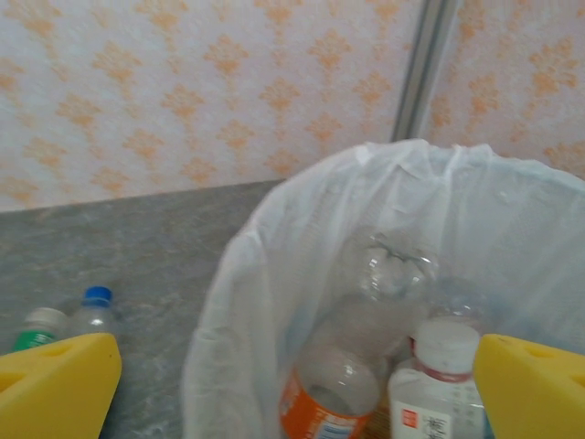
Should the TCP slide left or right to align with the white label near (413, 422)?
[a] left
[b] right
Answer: b
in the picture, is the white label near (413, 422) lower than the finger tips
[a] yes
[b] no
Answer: a
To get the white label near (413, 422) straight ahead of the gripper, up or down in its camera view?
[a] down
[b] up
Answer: a
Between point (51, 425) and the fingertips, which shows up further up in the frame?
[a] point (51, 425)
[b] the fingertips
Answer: b
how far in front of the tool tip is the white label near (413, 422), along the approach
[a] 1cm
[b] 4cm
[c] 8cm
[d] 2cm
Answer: c
